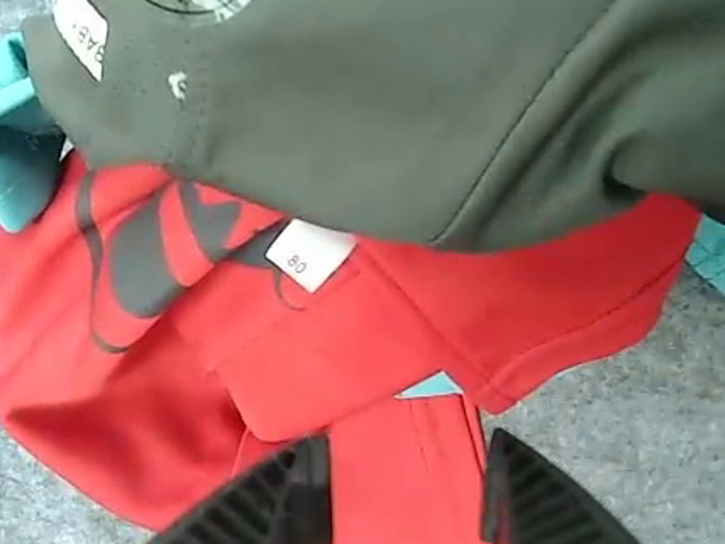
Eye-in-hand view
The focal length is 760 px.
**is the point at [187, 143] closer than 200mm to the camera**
Yes.

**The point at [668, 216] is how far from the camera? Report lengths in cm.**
18.3

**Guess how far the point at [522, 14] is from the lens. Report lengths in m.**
0.150

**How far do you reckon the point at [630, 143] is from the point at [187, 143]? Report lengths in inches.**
3.5

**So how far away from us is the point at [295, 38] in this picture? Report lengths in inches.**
5.9

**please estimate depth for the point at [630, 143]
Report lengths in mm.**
155

